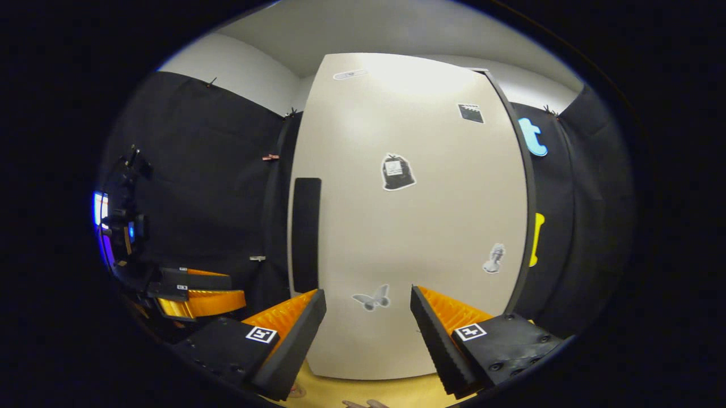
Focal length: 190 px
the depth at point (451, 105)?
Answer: 26.0 centimeters
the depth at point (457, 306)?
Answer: 9.4 centimeters
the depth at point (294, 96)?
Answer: 119.3 centimeters
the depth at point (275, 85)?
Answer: 107.6 centimeters
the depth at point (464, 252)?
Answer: 24.3 centimeters
